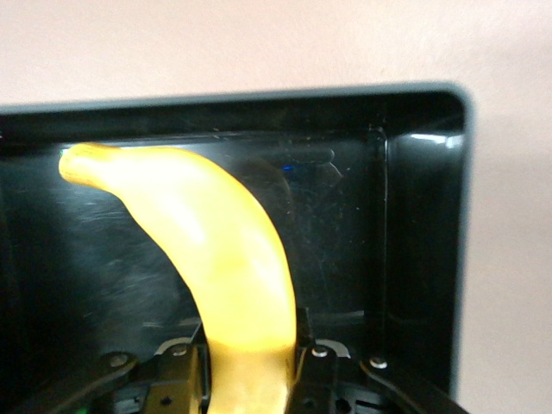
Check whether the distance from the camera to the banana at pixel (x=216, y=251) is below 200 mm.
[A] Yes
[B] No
[A]

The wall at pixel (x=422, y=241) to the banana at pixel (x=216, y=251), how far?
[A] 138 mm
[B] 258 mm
[A]

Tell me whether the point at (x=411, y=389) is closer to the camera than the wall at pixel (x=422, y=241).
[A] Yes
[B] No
[A]

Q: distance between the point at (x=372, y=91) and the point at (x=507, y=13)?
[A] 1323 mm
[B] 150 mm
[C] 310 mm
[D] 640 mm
[B]

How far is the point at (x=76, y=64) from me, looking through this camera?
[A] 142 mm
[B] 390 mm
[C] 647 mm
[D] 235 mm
[D]

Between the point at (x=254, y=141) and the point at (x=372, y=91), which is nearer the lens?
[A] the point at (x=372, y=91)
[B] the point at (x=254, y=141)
[A]

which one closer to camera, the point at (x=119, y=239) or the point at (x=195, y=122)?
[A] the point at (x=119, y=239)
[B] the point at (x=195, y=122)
[B]

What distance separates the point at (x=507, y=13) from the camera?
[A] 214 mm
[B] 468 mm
[A]

